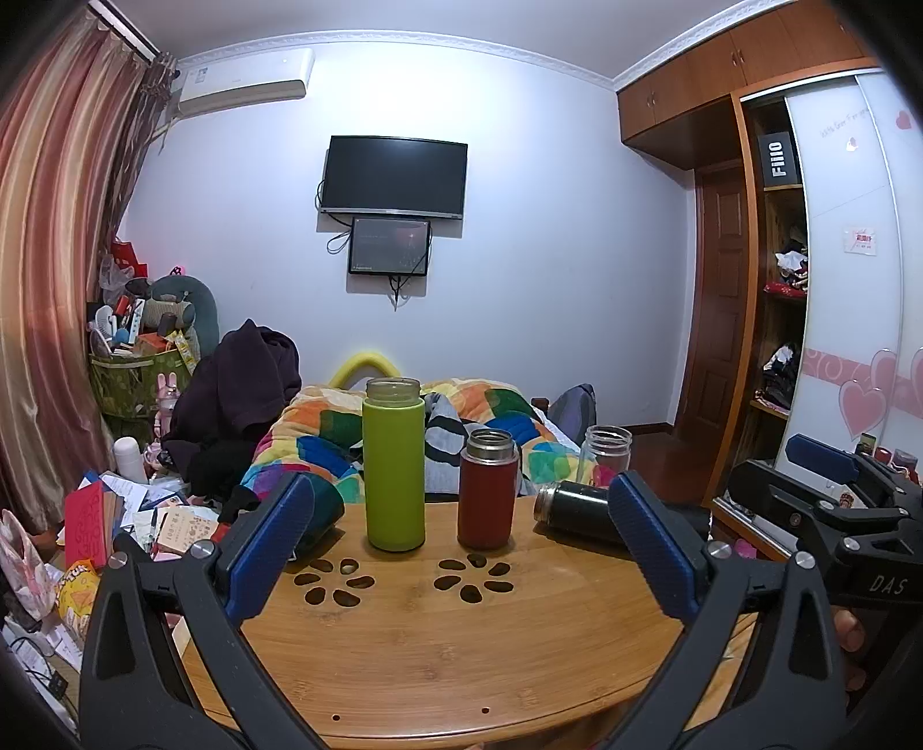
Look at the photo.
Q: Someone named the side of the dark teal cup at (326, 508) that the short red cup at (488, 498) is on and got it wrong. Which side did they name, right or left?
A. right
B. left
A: B. left
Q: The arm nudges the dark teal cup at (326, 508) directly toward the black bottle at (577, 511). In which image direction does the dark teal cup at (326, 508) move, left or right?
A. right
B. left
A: A. right
